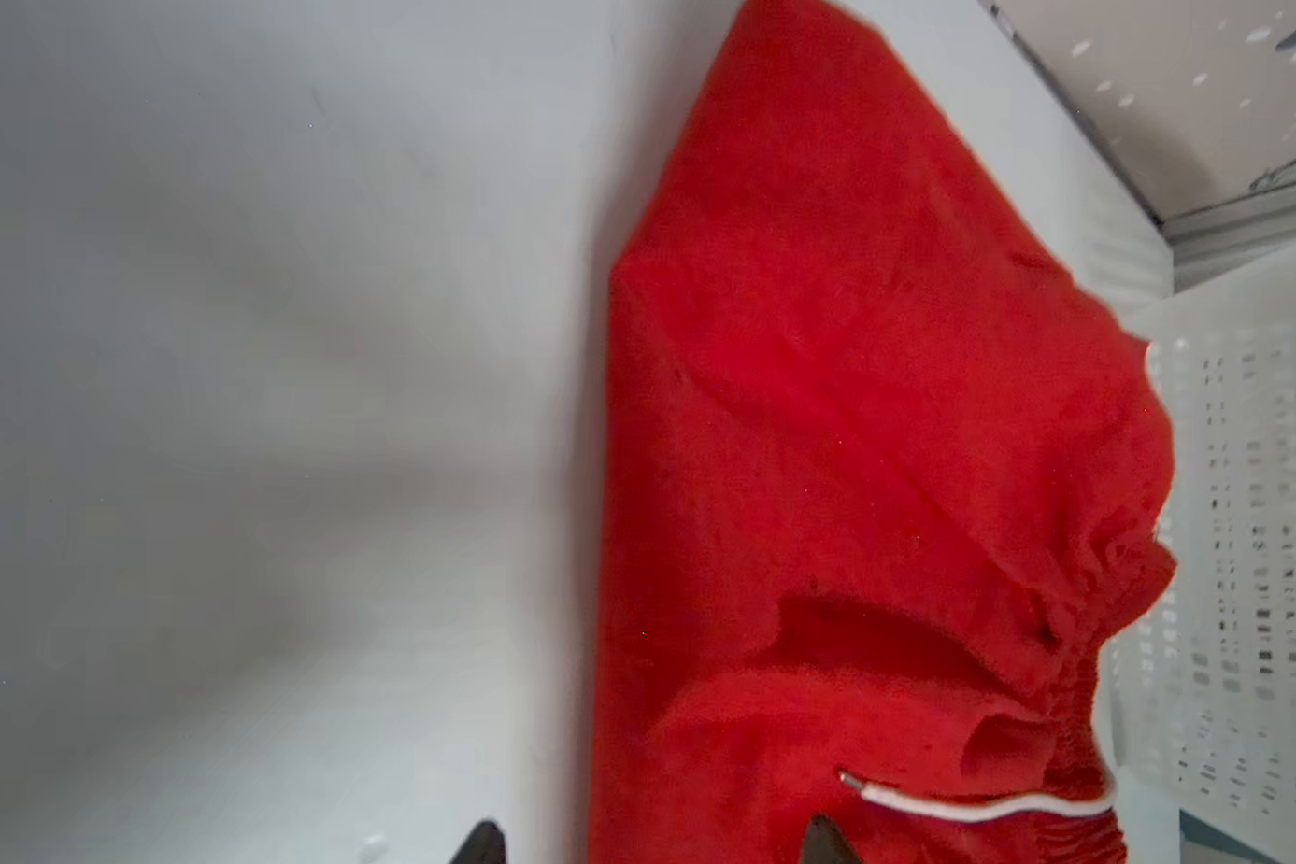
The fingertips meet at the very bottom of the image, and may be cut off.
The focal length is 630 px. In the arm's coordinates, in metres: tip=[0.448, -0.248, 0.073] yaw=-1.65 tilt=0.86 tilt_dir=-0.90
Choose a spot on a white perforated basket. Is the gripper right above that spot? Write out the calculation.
White perforated basket: pixel (1243, 672)
Going straight down, the gripper lands at: (477, 755)
Gap right in the image ≈ 0.405 m
Gap up in the image ≈ -0.023 m (measured parallel to the ground, though from here the point appears above the landing spot)
Image right, in the arm's axes = (cos(yaw), sin(yaw)) = (cos(-1.65), sin(-1.65)) = (-0.079, -0.997)
Image up, in the arm's axes = (-sin(yaw), cos(yaw)) = (0.997, -0.079)
Move = gap right * image right + gap up * image up = 0.405 * (-0.079, -0.997) + (-0.023) * (0.997, -0.079) = (-0.055, -0.402) m
Target = tip + move = (0.448, -0.248) + (-0.055, -0.402) = (0.393, -0.650) m
Distance to move = sqrt((-0.055)^2 + (-0.402)^2) = 0.406 m
Lined up (within 0.02 m)? 0.406 >= 0.02, so no
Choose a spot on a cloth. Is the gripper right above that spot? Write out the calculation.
Cloth: pixel (888, 454)
Going straight down, the gripper lands at: (477, 755)
Gap right in the image ≈ 0.116 m
Gap up in the image ≈ 0.067 m
Image right, in the arm's axes = (cos(yaw), sin(yaw)) = (cos(-1.65), sin(-1.65)) = (-0.079, -0.997)
Image up, in the arm's axes = (-sin(yaw), cos(yaw)) = (0.997, -0.079)
Move = gap right * image right + gap up * image up = 0.116 * (-0.079, -0.997) + 0.067 * (0.997, -0.079) = (0.058, -0.121) m
Target = tip + move = (0.448, -0.248) + (0.058, -0.121) = (0.506, -0.369) m
Distance to move = sqrt(0.058^2 + (-0.121)^2) = 0.134 m
Lined up (within 0.02 m)? 0.134 >= 0.02, so no
